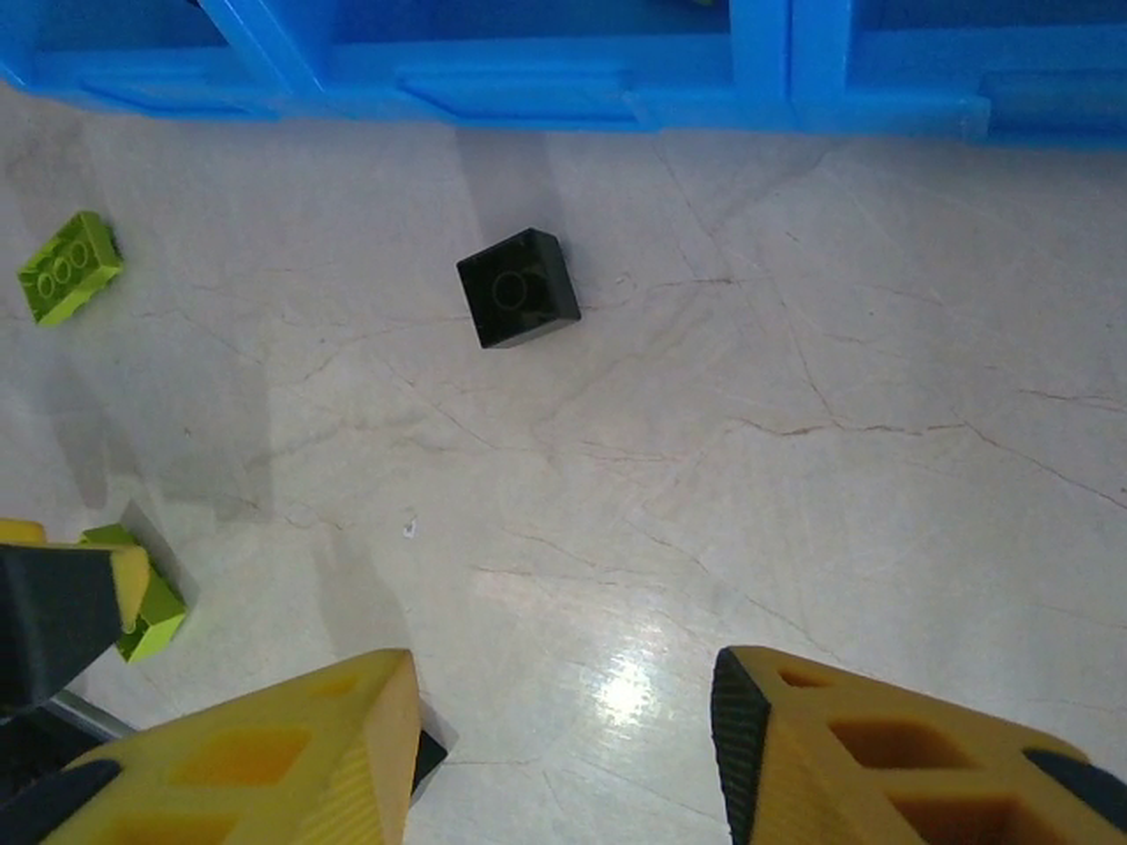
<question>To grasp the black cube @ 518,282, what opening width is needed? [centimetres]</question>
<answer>about 3.5 centimetres</answer>
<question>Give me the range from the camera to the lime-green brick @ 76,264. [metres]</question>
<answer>about 0.342 metres</answer>
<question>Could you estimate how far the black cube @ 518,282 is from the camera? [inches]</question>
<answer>about 9.1 inches</answer>
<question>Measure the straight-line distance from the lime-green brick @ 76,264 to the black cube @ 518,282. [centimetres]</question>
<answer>about 25.4 centimetres</answer>
